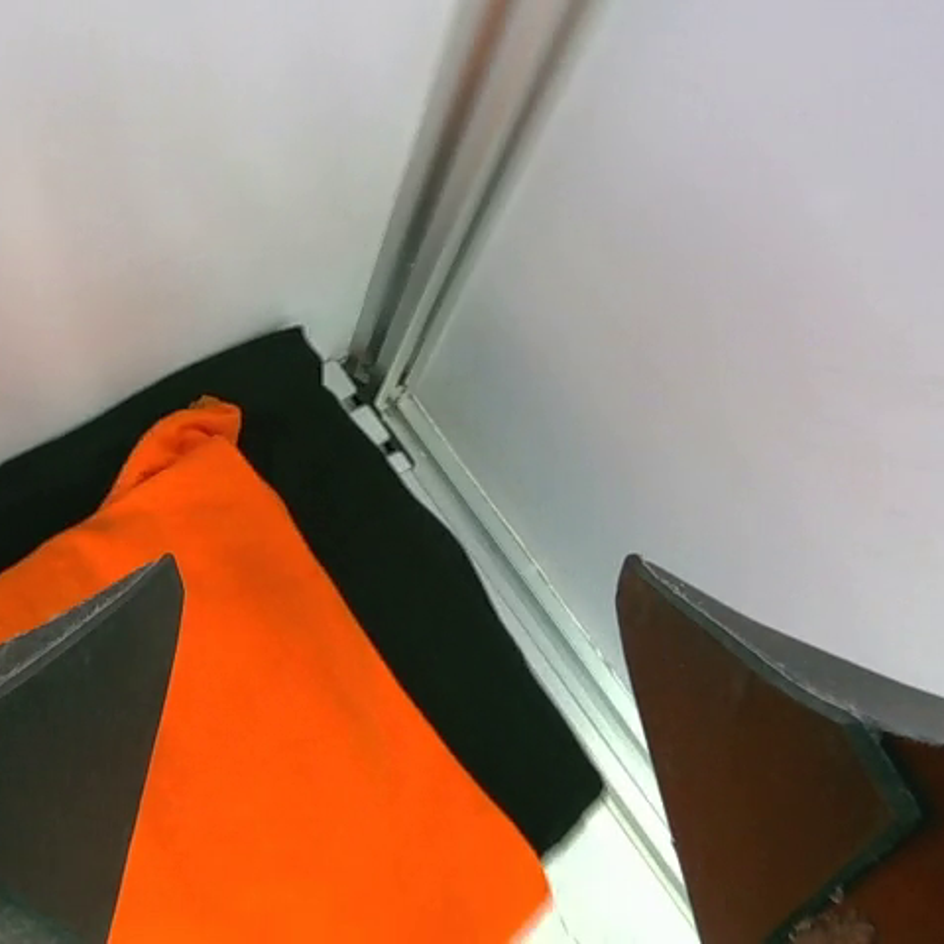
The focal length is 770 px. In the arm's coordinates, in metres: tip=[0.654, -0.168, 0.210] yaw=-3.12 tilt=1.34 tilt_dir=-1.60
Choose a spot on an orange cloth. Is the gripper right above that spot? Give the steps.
Orange cloth: pixel (307, 811)
Spot straight below the gripper: (311, 708)
Gap right in the picture ≈ 0.000 m
Gap up in the picture ≈ -0.034 m
Picture right, in the arm's axes = (cos(yaw), sin(yaw)) = (cos(-3.12), sin(-3.12)) = (-1.000, -0.022)
Picture up, in the arm's axes = (-sin(yaw), cos(yaw)) = (0.022, -1.000)
Move = gap right * picture right + gap up * picture up = 0.000 * (-1.000, -0.022) + (-0.034) * (0.022, -1.000) = (-0.001, 0.034) m
Goal = tip + move = (0.654, -0.168) + (-0.001, 0.034) = (0.653, -0.134) m
Length of the move = sqrt((-0.001)^2 + 0.034^2) = 0.034 m
Lined up (within 0.02 m)? 0.034 >= 0.02, so no
